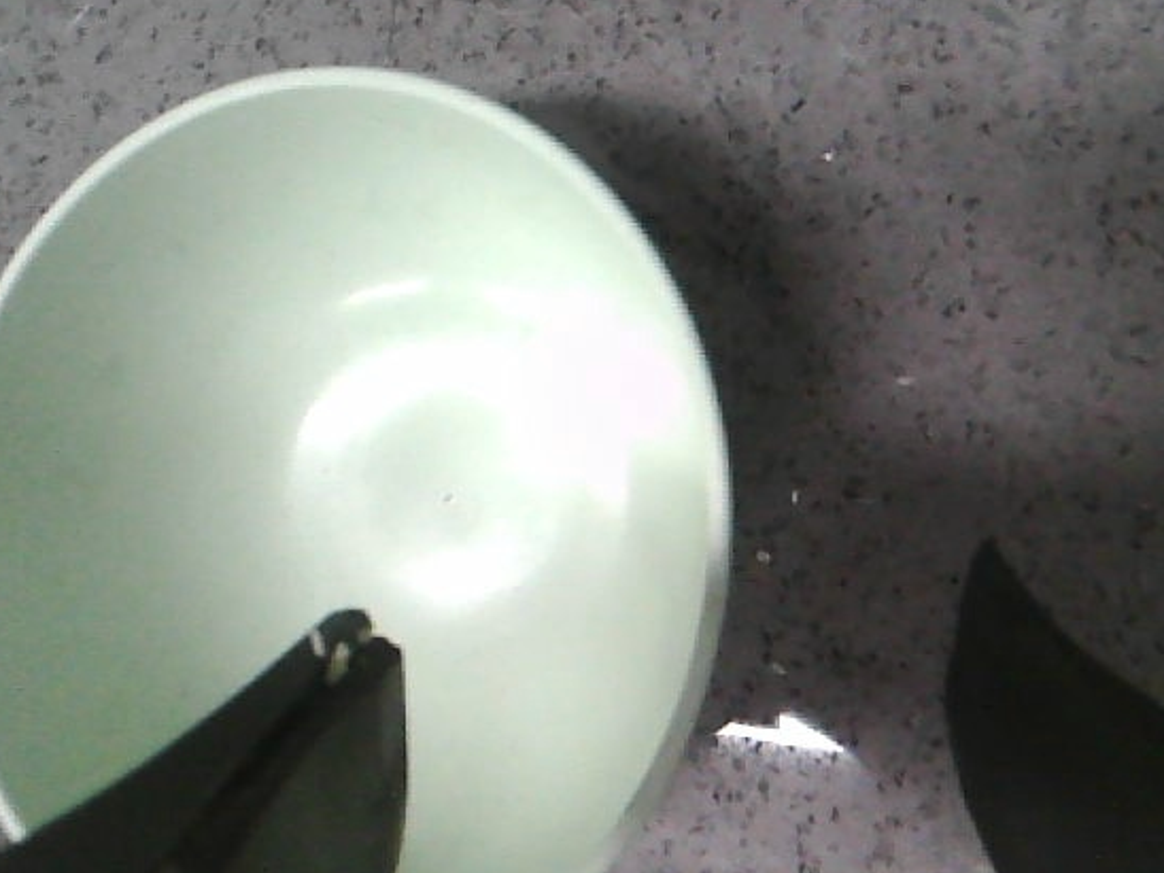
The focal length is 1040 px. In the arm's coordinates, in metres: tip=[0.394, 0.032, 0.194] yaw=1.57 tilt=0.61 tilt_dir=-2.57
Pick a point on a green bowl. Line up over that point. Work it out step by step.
Green bowl: pixel (336, 347)
Where the gripper would land: (714, 658)
Offset right in the picture ≈ -0.090 m
Offset up in the picture ≈ 0.055 m
Picture right, in the arm's axes = (cos(yaw), sin(yaw)) = (cos(1.57), sin(1.57)) = (0.001, 1.000)
Picture up, in the arm's axes = (-sin(yaw), cos(yaw)) = (-1.000, 0.001)
Move = offset right · picture right + offset up · picture up = -0.090 · (0.001, 1.000) + 0.055 · (-1.000, 0.001) = (-0.055, -0.090) m
New position = tip + move = (0.394, 0.032) + (-0.055, -0.090) = (0.339, -0.058) m
Distance to move = √((-0.055)² + (-0.090)²) = 0.105 m
Lined up before moving (within 0.02 m)? 0.105 ≥ 0.02, so no
